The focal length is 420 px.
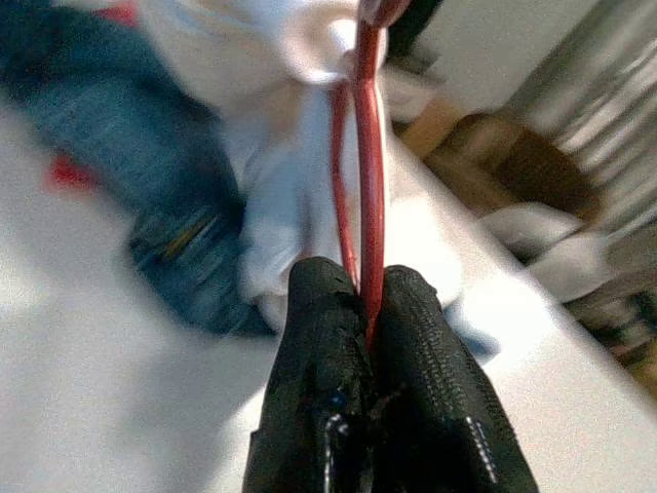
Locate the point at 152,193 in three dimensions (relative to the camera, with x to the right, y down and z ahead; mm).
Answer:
(-111, -31, 263)

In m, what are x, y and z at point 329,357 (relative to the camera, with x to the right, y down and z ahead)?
(0.000, 0.016, 0.060)

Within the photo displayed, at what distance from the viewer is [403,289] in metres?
0.08

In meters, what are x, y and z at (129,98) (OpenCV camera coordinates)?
(-0.140, -0.102, 0.295)

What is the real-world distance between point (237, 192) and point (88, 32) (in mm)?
141

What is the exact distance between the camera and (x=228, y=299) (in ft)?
0.88

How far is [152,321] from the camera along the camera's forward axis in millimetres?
257

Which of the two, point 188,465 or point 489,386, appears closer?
point 489,386

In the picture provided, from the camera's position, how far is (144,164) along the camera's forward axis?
0.886ft

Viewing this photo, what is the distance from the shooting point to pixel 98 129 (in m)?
0.27

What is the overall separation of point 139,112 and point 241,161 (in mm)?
78

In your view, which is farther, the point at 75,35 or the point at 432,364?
the point at 75,35

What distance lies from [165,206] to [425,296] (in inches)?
8.81

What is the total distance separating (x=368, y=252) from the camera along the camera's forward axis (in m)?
0.07

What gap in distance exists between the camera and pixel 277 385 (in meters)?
0.06

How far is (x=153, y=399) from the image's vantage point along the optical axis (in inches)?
8.95

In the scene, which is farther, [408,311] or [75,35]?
[75,35]

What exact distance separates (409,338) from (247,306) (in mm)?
226

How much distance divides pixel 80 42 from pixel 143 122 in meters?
0.06

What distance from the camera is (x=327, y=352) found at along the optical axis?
0.06m
